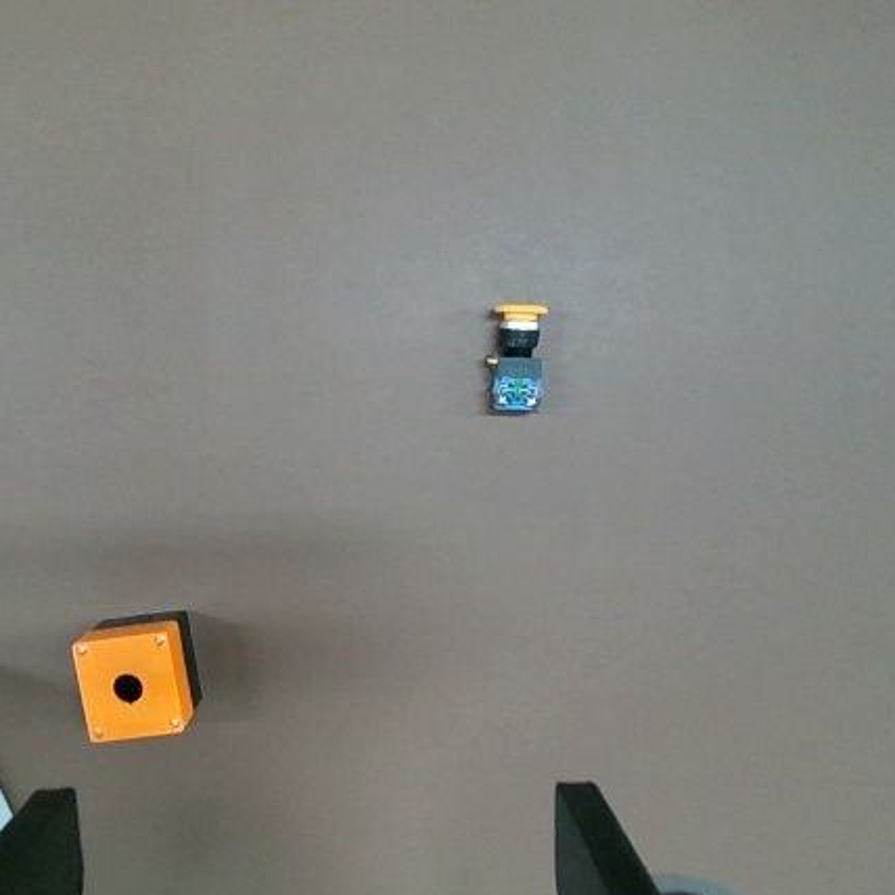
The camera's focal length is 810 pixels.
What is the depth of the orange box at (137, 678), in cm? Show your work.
Real size ≈ 8.8 cm
Opposite edges: (128, 618), (147, 736)
Apparent size = √((147 - 128)² + (736 - 618)²) = 120 px
Depth = focal length · real size / apparent size = 810 · 8.8 / 120 = 59.4 cm
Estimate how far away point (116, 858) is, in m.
0.676
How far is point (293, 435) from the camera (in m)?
0.622
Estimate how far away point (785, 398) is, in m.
0.609
